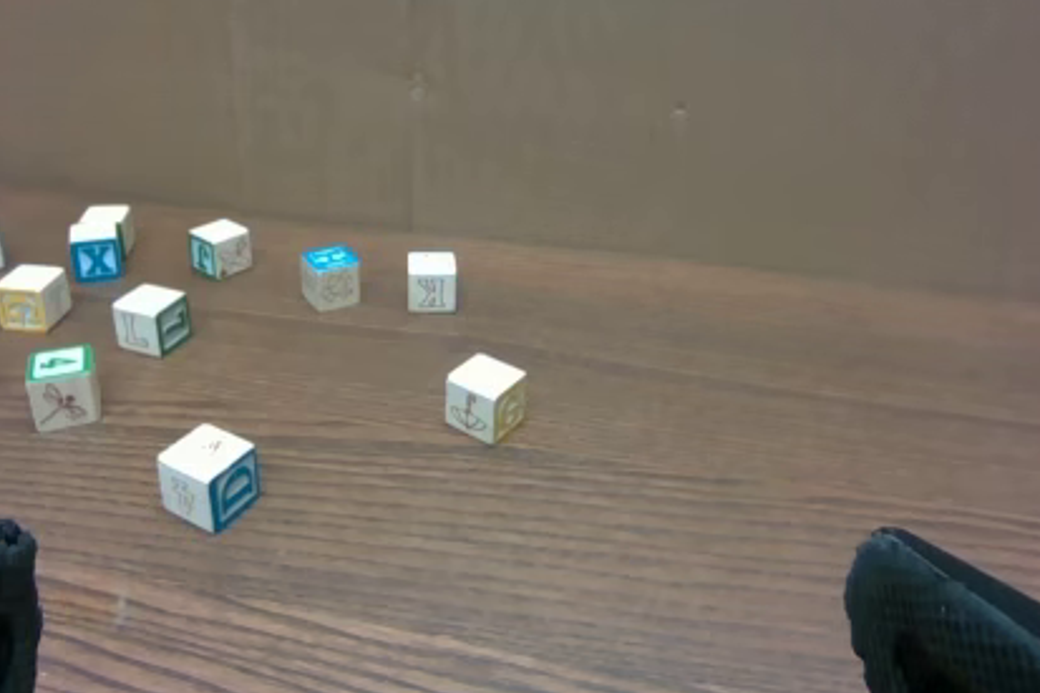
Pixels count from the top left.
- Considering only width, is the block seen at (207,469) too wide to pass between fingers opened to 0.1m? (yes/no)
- No.
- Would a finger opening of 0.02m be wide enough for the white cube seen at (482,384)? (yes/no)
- No.
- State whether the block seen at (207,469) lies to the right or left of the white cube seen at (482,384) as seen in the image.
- Left.
